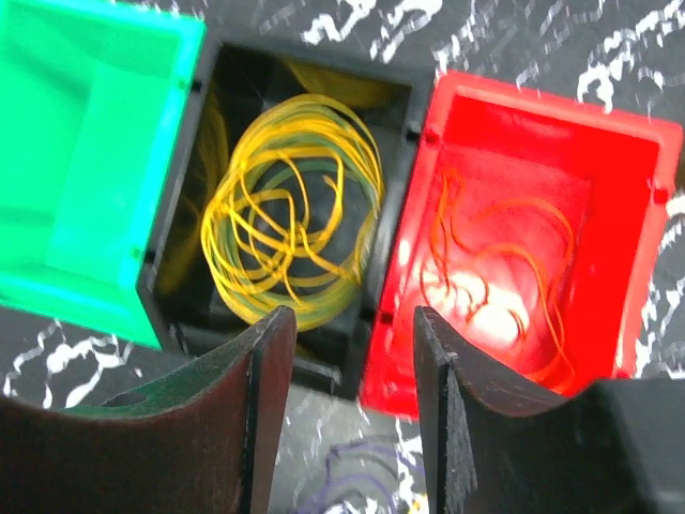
Please give distance of the spot at <472, 284> from the spot at <187, 38>. Give it in centimetres. A rough figure will do. Digits only.
Answer: 21
depth of the red bin at <639, 246>
Give it in centimetres. A rough figure will do. Digits only.
Answer: 21
Let me know the depth of the spot at <330, 118>. Give it in centimetres. A rough figure will do. Digits only.
Answer: 29
Where along the depth axis is the spot at <153, 322>, counting from the camera in centimetres? A rough figure will do. Digits only.
Answer: 26
Which is the closer of the two, the spot at <379, 428> or the spot at <187, 38>?
Answer: spot at <187, 38>
